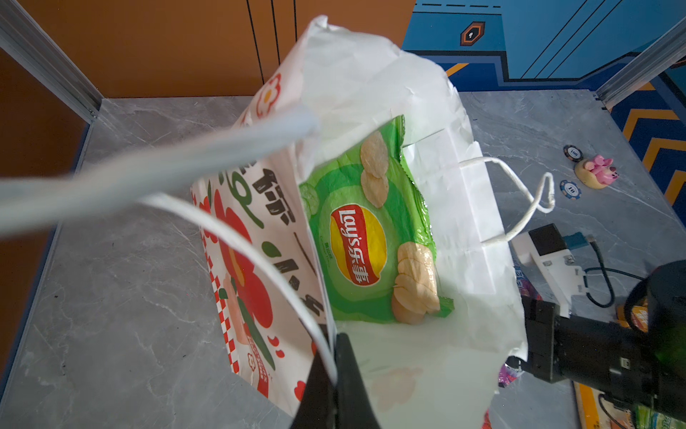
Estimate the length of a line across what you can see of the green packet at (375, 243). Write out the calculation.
Real size ≈ 14.7 cm
Edges: (350, 149), (396, 321)
Size in pixels = sqrt((396 - 350)^2 + (321 - 149)^2) = 178 px
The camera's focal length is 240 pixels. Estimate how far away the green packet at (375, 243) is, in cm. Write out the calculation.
Distance from the camera = focal length * real size / size in pixels = 240 * 14.7 / 178 = 19.8 cm
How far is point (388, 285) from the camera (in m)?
0.21
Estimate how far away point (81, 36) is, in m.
0.39
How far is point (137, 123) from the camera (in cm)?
45.3
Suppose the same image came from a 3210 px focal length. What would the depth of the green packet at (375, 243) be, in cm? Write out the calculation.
Distance from the camera = focal length * real size / size in pixels = 3210 * 14.7 / 178 = 265.1 cm
